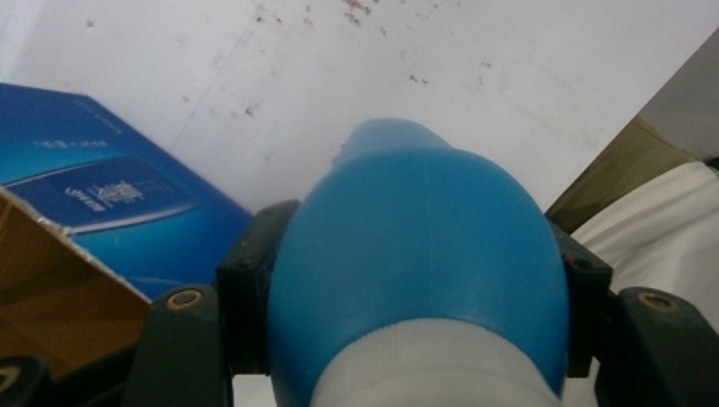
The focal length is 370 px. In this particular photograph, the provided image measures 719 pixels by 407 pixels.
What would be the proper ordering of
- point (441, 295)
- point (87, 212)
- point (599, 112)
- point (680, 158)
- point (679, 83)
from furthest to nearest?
point (679, 83)
point (680, 158)
point (599, 112)
point (87, 212)
point (441, 295)

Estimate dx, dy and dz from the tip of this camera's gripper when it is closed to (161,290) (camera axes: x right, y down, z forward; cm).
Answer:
(-11.2, 3.9, 7.7)

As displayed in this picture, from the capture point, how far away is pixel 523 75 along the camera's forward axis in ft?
0.98

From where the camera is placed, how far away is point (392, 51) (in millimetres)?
303

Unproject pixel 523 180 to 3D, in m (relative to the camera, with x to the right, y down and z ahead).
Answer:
(0.142, -0.020, 0.316)

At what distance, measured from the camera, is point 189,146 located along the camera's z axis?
1.083 ft

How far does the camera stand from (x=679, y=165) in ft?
1.26

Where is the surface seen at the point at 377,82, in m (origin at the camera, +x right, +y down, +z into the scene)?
(0.016, -0.102, 0.308)

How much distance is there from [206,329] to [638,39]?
368 millimetres

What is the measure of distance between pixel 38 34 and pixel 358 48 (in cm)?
28.4

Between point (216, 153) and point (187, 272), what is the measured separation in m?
0.15

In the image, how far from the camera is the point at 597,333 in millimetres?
77

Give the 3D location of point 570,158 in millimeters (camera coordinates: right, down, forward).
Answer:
(180, -38, 309)

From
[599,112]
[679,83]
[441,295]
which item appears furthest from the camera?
[679,83]

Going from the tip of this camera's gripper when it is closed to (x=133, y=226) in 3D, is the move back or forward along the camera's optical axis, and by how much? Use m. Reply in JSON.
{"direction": "forward", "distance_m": 0.104}

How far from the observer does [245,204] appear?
338 mm

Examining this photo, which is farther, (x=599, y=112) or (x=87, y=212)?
(x=599, y=112)

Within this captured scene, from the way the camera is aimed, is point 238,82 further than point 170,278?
Yes

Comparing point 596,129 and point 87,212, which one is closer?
point 87,212

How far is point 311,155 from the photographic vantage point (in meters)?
0.32

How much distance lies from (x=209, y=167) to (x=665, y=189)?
455mm

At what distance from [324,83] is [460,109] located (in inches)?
4.58

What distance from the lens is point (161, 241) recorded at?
0.732 ft

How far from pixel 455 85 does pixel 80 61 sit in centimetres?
32.9

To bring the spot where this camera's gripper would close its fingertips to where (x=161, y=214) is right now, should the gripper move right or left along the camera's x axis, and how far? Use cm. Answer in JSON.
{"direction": "left", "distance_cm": 14.3}

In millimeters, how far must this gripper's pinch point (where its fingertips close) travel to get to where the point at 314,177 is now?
223

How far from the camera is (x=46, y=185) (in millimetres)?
196
